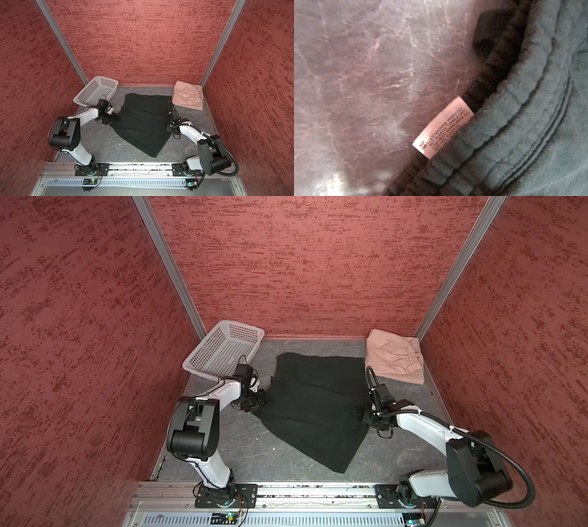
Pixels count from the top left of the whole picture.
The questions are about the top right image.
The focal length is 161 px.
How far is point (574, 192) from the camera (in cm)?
12.1
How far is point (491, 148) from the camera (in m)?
0.086
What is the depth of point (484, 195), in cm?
9.0
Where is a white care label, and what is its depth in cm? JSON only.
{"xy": [443, 127], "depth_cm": 9.4}
